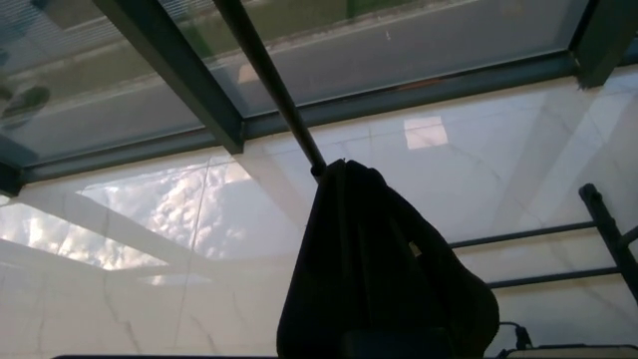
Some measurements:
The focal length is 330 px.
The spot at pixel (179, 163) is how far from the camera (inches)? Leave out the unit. 62.9
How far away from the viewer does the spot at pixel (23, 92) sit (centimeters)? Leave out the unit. 138.2
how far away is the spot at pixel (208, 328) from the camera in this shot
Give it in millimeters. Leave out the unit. 1176
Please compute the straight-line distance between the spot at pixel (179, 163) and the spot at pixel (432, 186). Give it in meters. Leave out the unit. 1.174
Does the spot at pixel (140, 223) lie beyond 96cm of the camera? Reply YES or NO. YES
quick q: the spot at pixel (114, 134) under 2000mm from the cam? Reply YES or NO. YES
